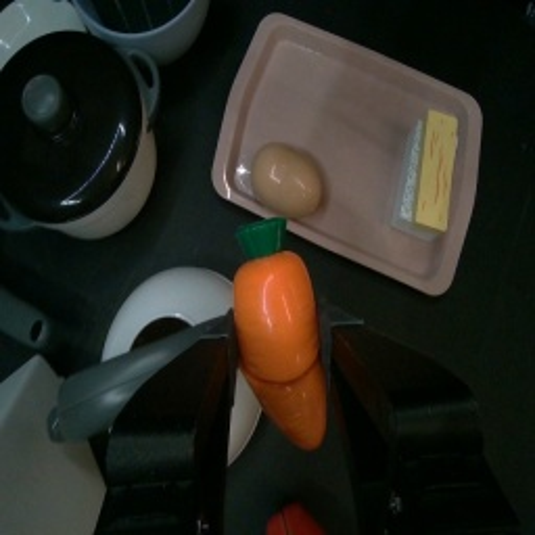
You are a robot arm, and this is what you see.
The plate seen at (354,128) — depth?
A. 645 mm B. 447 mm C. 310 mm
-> C
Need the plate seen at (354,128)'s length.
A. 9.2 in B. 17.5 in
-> A
